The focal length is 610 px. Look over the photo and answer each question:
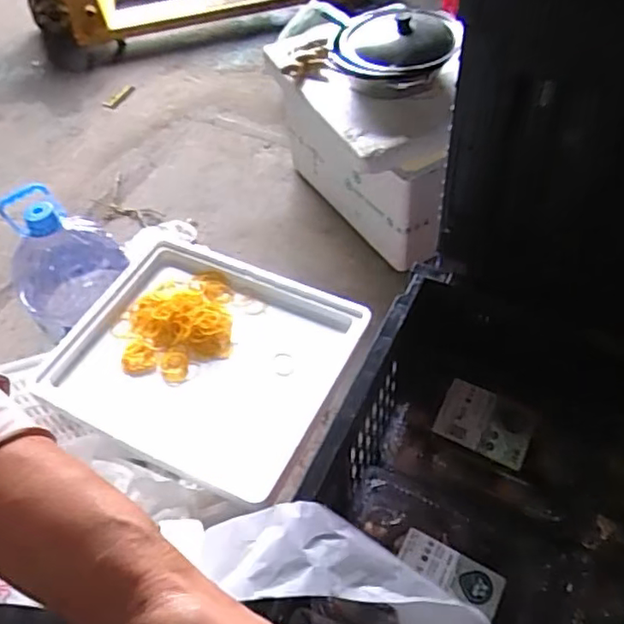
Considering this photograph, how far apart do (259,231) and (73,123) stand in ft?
3.549

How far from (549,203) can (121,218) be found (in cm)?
160.0

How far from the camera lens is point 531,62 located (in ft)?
1.272

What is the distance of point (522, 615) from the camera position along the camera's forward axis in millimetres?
456

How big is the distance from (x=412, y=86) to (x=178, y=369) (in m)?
0.824

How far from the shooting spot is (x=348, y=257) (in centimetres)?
164.2

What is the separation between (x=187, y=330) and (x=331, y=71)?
768 mm

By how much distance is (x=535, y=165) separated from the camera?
45.8cm

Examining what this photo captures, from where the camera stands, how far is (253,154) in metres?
2.014

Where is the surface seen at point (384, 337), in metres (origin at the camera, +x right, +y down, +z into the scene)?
(0.060, 0.021, 0.501)

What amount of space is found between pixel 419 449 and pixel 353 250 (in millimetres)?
1144

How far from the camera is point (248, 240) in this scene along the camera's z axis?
1742 millimetres

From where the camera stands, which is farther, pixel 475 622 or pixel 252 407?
pixel 252 407

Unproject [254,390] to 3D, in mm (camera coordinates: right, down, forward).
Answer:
(-99, 136, 1049)

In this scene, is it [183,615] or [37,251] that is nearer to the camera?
[183,615]

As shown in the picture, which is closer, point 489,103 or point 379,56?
point 489,103

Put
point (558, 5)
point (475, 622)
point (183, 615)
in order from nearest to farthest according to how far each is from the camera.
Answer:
point (183, 615), point (558, 5), point (475, 622)

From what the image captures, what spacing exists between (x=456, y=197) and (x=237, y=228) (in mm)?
1312

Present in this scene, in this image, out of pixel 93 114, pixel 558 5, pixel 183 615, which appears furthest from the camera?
pixel 93 114

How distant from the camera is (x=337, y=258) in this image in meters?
1.654

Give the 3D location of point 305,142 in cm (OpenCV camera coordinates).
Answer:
(-1.9, -47.5, 170.1)

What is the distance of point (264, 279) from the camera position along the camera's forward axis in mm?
1159

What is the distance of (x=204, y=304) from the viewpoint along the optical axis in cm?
114.4
